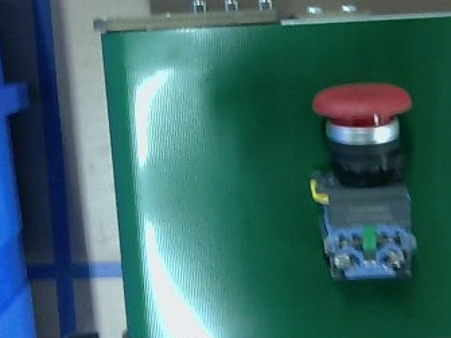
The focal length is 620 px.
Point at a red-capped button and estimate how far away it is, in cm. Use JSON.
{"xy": [362, 104], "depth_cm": 26.2}
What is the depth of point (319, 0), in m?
0.331
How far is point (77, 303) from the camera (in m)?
0.368
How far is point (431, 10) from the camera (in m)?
0.330
